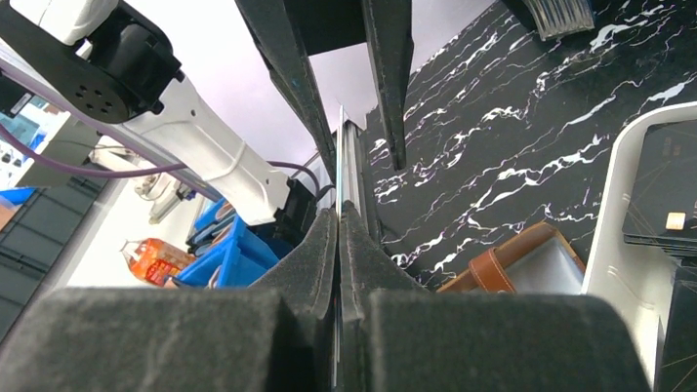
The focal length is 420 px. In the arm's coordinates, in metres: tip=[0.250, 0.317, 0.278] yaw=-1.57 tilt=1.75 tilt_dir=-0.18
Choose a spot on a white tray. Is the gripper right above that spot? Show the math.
White tray: at (629, 274)
Spot straight below the gripper: below the image
Offset right in the image ≈ 0.054 m
Offset up in the image ≈ 0.073 m
Image right, in the arm's axes = (cos(yaw), sin(yaw)) = (cos(-1.57), sin(-1.57)) = (0.001, -1.000)
Image up, in the arm's axes = (-sin(yaw), cos(yaw)) = (1.000, 0.001)
Move = offset right × image right + offset up × image up = 0.054 × (0.001, -1.000) + 0.073 × (1.000, 0.001) = (0.073, -0.054) m
Target = tip + move = (0.250, 0.317) + (0.073, -0.054) = (0.323, 0.263) m
Length of the move = √(0.073² + (-0.054)²) = 0.091 m
Lined up (within 0.02 m)? 0.091 ≥ 0.02, so no
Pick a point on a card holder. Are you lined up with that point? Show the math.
Card holder: at (494, 274)
Spot straight below the gripper: below the image
Offset right in the image ≈ -0.021 m
Offset up in the image ≈ 0.097 m
Image right, in the arm's axes = (cos(yaw), sin(yaw)) = (cos(-1.57), sin(-1.57)) = (0.001, -1.000)
Image up, in the arm's axes = (-sin(yaw), cos(yaw)) = (1.000, 0.001)
Move = offset right × image right + offset up × image up = -0.021 × (0.001, -1.000) + 0.097 × (1.000, 0.001) = (0.097, 0.021) m
Target = tip + move = (0.250, 0.317) + (0.097, 0.021) = (0.347, 0.338) m
Length of the move = √(0.097² + 0.021²) = 0.099 m
Lined up (within 0.02 m)? 0.099 ≥ 0.02, so no
